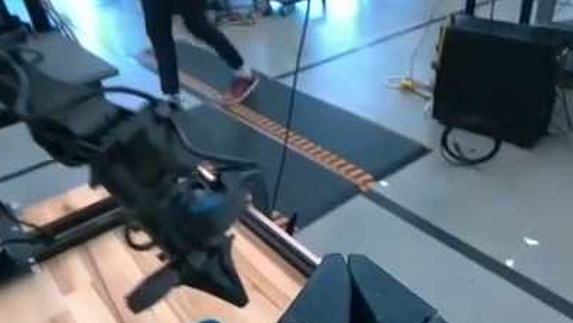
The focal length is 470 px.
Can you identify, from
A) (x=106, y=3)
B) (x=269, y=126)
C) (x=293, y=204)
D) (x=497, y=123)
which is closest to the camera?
(x=293, y=204)

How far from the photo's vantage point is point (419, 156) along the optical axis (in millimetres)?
2567

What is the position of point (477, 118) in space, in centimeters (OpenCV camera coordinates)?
(108.2, -23.9, 263.2)

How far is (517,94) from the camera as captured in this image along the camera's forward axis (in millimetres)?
2428

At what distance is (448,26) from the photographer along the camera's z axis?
248.9cm

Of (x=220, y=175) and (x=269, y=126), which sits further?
(x=269, y=126)

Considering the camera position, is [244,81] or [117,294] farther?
[244,81]

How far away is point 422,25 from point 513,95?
7.367 ft

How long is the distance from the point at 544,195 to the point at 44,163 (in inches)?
109.80

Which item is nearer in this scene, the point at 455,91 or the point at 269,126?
the point at 455,91

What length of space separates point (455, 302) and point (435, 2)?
416.3 cm

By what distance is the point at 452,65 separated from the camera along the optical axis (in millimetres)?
2568

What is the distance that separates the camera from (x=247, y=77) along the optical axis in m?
3.629

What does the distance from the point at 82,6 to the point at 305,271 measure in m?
5.745

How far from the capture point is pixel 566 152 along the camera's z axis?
2.484 m

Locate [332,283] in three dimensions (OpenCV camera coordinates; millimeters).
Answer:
(9, 23, 86)

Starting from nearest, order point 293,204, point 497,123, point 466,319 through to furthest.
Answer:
point 466,319
point 293,204
point 497,123

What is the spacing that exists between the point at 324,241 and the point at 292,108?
134.6 cm

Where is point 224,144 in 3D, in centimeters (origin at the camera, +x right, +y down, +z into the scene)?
(-36.9, -9.5, 285.0)

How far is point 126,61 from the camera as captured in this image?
4.242 metres

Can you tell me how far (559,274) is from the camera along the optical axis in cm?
177.0

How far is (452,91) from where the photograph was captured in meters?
2.650

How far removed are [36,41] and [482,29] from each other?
207.0cm
